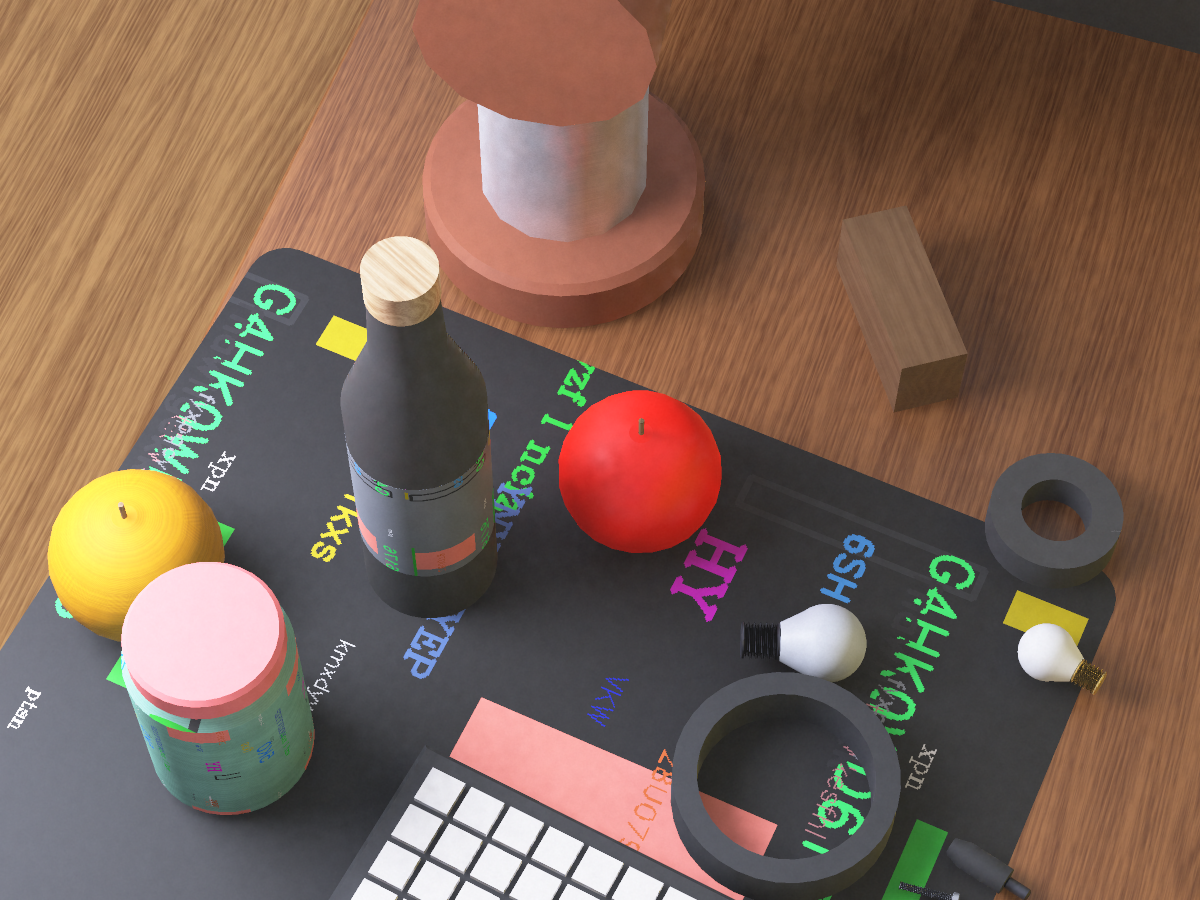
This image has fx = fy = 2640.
(1) Is the surface at (1109, 1) more in the foreground than the surface at (530, 30)?
Solution: no
(2) The surface at (377, 92) vs the jar located at (217, 687): is the first one nearer the camera?
Solution: no
(3) Say which is nearer to the lens: the surface at (1183, 28) or the bottle located at (418, 442).
Solution: bottle located at (418, 442)
(4) Depth check: which is nearer the camera, the plug located at (985, 868) or the surface at (1103, 55)?
Solution: plug located at (985, 868)
(5) is the camera less than 300 cm away from the bulb located at (811, 642)
Solution: yes
